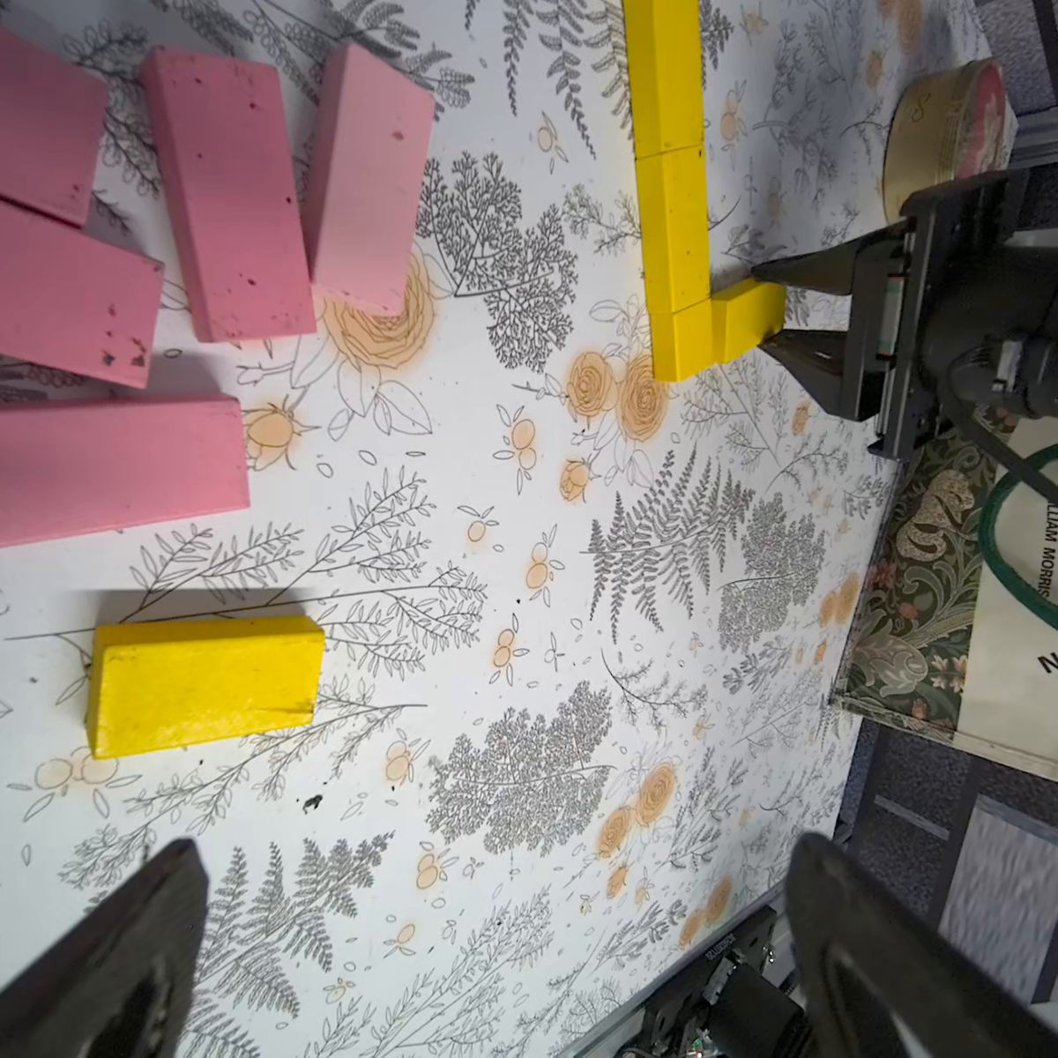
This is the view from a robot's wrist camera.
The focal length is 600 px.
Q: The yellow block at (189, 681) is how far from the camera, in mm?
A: 165 mm
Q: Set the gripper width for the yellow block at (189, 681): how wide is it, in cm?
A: 3.3 cm
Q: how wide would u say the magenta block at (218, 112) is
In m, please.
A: 0.030 m
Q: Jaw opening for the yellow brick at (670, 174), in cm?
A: 3.1 cm
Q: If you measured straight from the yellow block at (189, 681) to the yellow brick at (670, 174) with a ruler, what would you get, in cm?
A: 25.2 cm
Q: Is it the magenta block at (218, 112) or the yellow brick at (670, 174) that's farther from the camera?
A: The yellow brick
